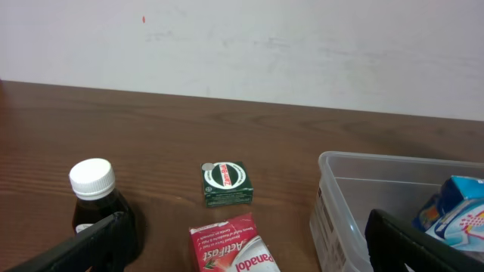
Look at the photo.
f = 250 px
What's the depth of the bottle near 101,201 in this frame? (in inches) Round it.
Depth: 8in.

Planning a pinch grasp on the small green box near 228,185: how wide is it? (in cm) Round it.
Looks like 6cm.

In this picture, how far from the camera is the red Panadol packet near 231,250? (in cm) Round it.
I'd estimate 23cm.

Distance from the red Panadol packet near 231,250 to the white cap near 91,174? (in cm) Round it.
roughly 14cm

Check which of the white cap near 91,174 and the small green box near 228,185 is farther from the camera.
That's the small green box.

